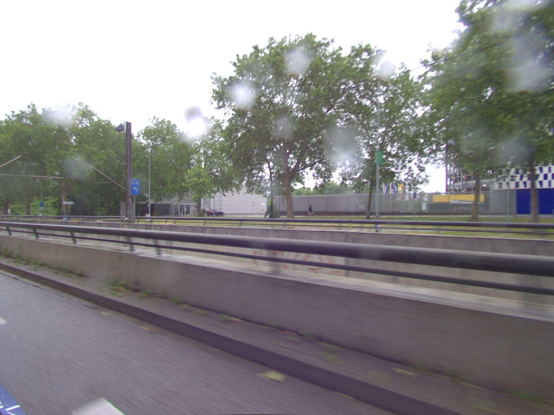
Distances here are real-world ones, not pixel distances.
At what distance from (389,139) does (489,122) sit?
85.4 ft

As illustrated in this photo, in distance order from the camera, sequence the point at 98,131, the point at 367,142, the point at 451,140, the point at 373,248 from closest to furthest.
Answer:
1. the point at 373,248
2. the point at 451,140
3. the point at 367,142
4. the point at 98,131

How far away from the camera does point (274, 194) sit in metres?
52.8

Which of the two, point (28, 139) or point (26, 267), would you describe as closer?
point (26, 267)

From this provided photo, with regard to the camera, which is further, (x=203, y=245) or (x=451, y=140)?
(x=451, y=140)

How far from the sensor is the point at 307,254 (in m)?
12.8

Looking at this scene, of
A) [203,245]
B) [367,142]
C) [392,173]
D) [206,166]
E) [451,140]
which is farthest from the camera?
[206,166]

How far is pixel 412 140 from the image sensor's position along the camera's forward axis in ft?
126

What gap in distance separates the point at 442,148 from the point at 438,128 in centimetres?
202

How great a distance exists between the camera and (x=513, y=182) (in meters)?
42.0

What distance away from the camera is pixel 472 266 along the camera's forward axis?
9.68 m

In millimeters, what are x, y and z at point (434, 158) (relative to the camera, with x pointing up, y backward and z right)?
(4602, -34270, 15172)

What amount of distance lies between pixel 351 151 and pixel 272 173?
10618 millimetres

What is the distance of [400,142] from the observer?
4054cm

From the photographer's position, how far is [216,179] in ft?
192

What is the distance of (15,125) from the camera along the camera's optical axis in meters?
51.1

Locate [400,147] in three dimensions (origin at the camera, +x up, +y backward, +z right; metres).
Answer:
(6.78, -40.67, 14.24)

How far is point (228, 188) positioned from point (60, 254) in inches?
1911

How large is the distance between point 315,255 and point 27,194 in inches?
3277

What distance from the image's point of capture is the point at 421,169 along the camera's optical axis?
133 feet

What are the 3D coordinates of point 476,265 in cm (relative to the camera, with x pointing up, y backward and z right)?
(-154, -965, 538)

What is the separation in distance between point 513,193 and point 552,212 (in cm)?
418

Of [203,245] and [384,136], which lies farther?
[384,136]
